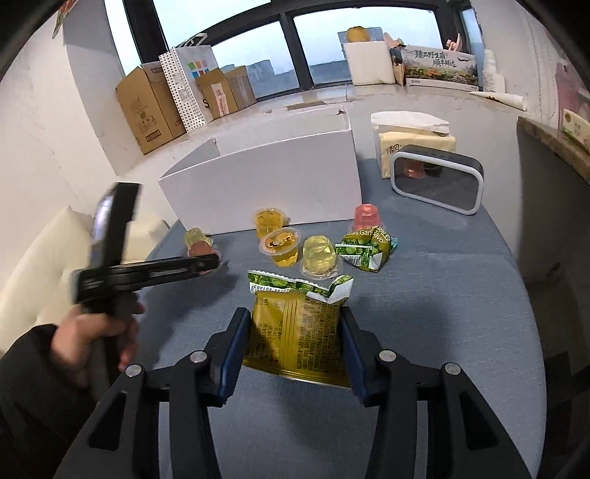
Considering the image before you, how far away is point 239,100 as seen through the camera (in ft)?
2.418

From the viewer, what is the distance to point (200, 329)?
0.222 metres

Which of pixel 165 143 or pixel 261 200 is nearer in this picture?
pixel 261 200

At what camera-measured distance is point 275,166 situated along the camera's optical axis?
0.250 meters

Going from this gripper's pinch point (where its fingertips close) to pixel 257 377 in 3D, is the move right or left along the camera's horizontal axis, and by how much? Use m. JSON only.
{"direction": "left", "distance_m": 0.029}

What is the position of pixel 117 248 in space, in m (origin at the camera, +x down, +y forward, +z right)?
(-0.006, 0.155, -0.150)

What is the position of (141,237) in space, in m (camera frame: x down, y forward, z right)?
(-0.070, 0.778, -0.606)

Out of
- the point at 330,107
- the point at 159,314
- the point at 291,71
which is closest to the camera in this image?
the point at 159,314

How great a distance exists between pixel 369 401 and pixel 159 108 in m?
0.997

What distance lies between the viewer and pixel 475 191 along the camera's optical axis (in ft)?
0.667

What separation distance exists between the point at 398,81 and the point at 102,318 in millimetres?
932

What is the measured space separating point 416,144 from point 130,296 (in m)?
0.406

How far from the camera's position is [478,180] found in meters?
0.192

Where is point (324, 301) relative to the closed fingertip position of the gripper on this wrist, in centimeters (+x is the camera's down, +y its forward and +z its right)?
(-1.2, -1.5, 1.6)

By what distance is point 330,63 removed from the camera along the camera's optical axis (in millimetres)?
724

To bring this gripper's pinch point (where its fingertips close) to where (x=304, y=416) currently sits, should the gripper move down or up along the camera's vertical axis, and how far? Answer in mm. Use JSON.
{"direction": "down", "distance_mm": 84}

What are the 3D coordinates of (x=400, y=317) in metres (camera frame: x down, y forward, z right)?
(0.054, 0.176, 0.095)

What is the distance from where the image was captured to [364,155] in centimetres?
48.0

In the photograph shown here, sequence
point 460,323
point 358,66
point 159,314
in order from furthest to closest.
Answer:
point 358,66 > point 159,314 > point 460,323

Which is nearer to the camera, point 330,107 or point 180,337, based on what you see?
point 180,337

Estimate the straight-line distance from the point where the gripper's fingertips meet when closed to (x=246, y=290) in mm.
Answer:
127

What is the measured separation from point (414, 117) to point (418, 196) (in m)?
0.128

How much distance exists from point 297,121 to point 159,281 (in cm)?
36.6

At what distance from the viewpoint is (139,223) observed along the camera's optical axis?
838 millimetres

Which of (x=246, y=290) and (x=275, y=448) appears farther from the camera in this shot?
(x=246, y=290)

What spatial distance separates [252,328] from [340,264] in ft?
0.491

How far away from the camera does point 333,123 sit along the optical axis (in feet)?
1.205
